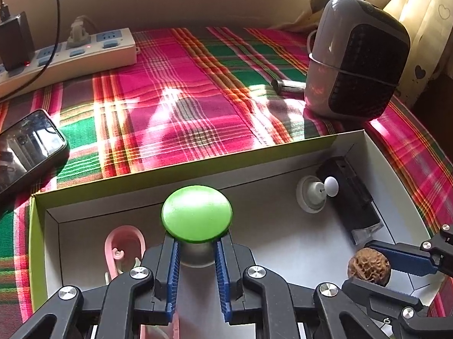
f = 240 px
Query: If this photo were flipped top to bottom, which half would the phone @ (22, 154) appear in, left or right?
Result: Left
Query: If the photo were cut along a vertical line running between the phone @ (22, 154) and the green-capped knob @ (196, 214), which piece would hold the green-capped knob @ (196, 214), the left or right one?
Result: Right
